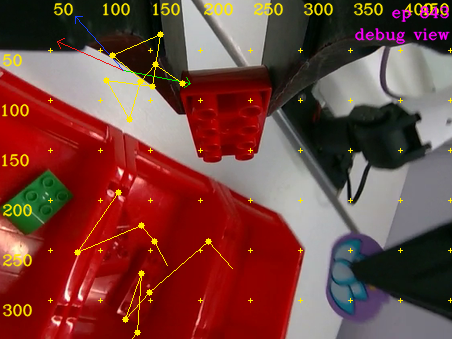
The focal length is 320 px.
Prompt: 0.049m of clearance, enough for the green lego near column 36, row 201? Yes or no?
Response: Yes

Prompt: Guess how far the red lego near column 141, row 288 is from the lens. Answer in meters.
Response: 0.305

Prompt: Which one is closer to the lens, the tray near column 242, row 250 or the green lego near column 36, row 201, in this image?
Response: green lego

